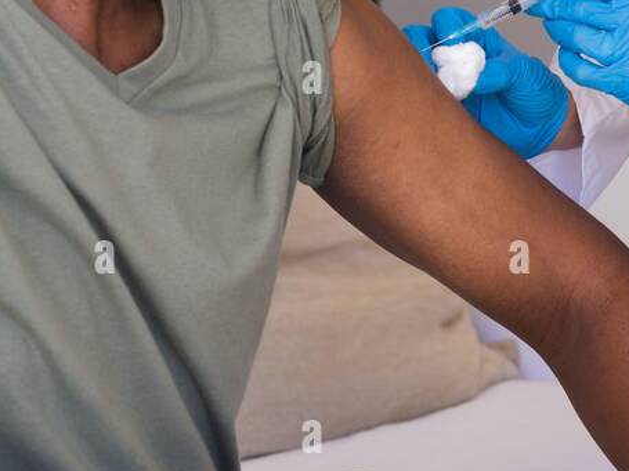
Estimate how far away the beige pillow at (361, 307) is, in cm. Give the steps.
Edges: (251, 371), (517, 370)
Real size ~ 27.2 cm
Apparent size = sqrt((517 - 251)**2 + (371 - 370)**2) = 266 px
Focal length ~ 1880 px
Depth = focal length * real size / apparent size = 1880 * 27.2 / 266 = 192.2 cm
